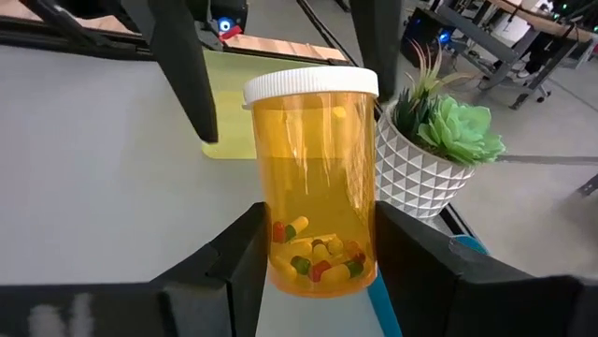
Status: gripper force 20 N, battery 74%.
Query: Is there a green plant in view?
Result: Yes, there is a green plant in a white patterned pot.
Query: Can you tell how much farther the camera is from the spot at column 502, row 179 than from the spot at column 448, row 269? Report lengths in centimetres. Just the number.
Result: 207.4
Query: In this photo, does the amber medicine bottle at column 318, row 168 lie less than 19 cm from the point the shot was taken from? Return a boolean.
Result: true
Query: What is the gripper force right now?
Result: The gripper force is 20 N.
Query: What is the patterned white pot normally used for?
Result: It is normally used for holding a plant.
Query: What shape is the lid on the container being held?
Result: Round and flat-topped
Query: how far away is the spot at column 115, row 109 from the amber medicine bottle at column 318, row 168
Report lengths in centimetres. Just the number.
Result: 43.2
